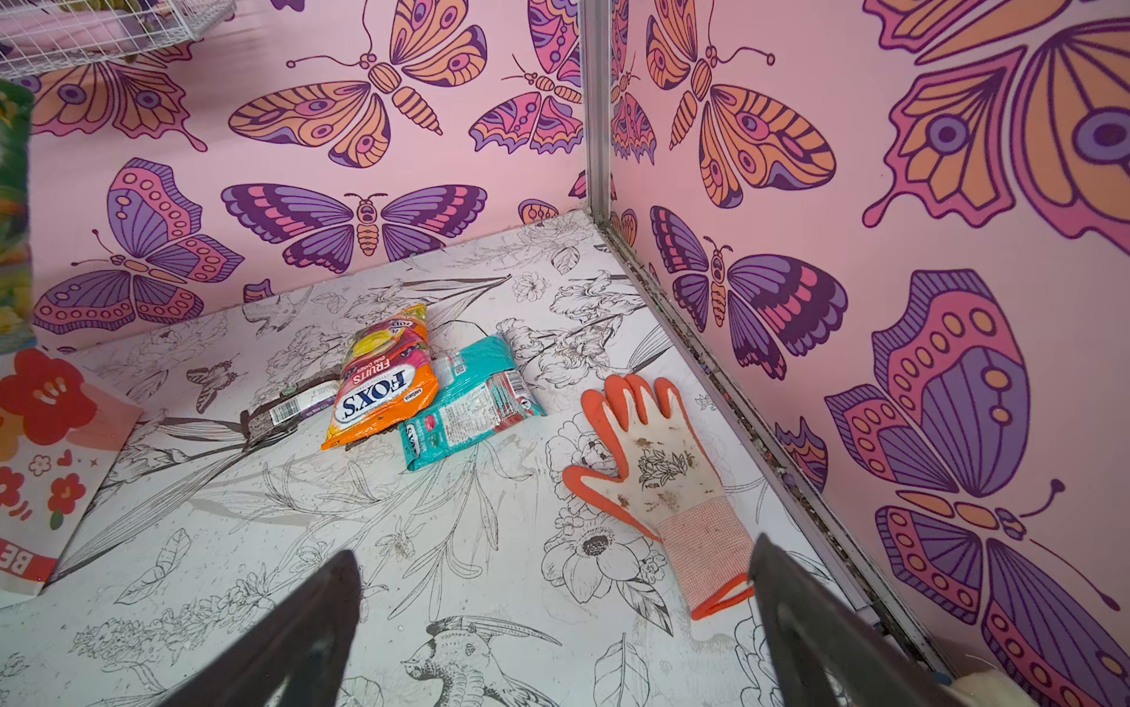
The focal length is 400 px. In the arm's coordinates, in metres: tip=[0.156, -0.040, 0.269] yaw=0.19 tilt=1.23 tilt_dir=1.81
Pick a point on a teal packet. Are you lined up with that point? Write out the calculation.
Teal packet: pixel (484, 401)
Where the gripper would land if lowered vertically: (604, 692)
Gap right in the image ≈ -0.106 m
Gap up in the image ≈ 0.228 m
Image right, in the arm's axes = (cos(yaw), sin(yaw)) = (cos(0.19), sin(0.19)) = (0.982, 0.189)
Image up, in the arm's axes = (-sin(yaw), cos(yaw)) = (-0.189, 0.982)
Move = gap right × image right + gap up × image up = -0.106 × (0.982, 0.189) + 0.228 × (-0.189, 0.982) = (-0.147, 0.204) m
New position = tip + move = (0.156, -0.040) + (-0.147, 0.204) = (0.009, 0.164) m
Distance to move = √((-0.147)² + 0.204²) = 0.251 m
Lined up (within 0.02 m)? 0.251 ≥ 0.02, so no
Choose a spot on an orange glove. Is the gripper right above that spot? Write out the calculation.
Orange glove: pixel (665, 494)
Where the gripper would land if lowered vertically: (604, 692)
Gap right in the image ≈ 0.067 m
Gap up in the image ≈ 0.126 m
Image right, in the arm's axes = (cos(yaw), sin(yaw)) = (cos(0.19), sin(0.19)) = (0.982, 0.189)
Image up, in the arm's axes = (-sin(yaw), cos(yaw)) = (-0.189, 0.982)
Move = gap right × image right + gap up × image up = 0.067 × (0.982, 0.189) + 0.126 × (-0.189, 0.982) = (0.042, 0.136) m
New position = tip + move = (0.156, -0.040) + (0.042, 0.136) = (0.198, 0.096) m
Distance to move = √(0.042² + 0.136²) = 0.142 m
Lined up (within 0.02 m)? 0.142 ≥ 0.02, so no
